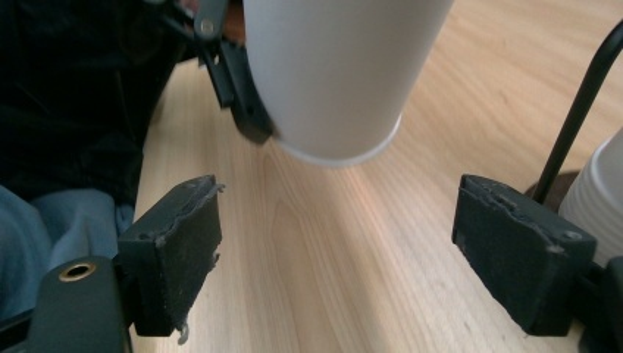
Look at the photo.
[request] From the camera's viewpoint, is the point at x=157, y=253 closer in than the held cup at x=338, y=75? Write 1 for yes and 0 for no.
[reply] 1
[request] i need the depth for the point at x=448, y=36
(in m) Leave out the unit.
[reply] 0.381
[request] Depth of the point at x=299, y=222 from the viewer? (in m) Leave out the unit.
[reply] 0.241
